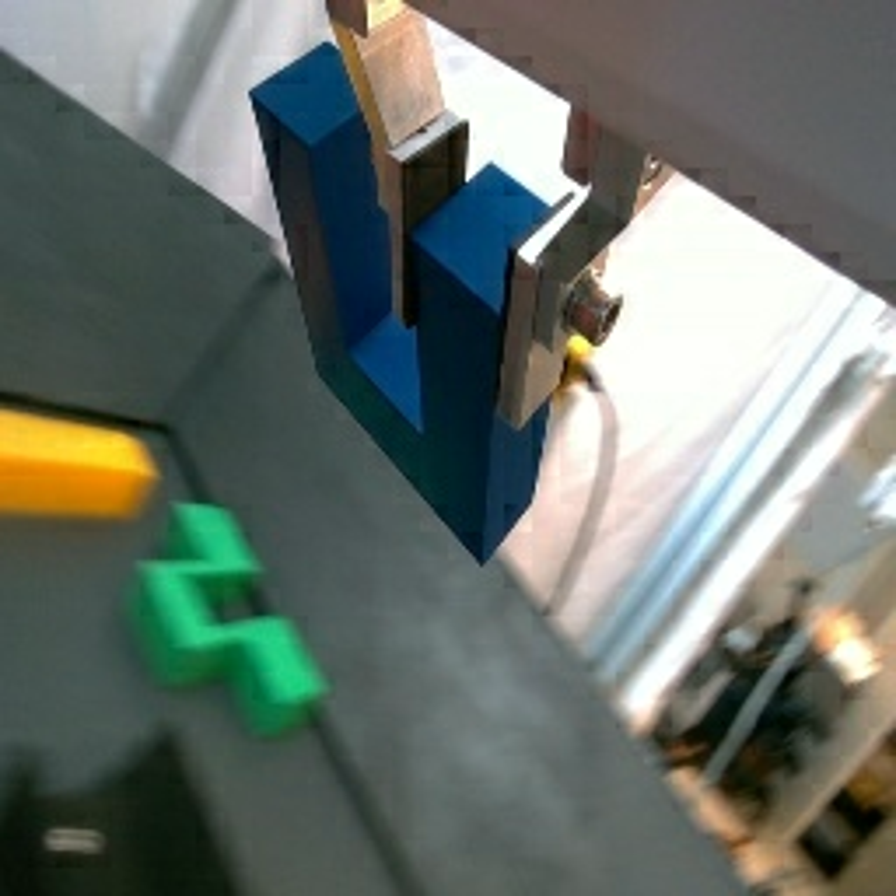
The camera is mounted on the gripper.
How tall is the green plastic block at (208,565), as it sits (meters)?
0.03
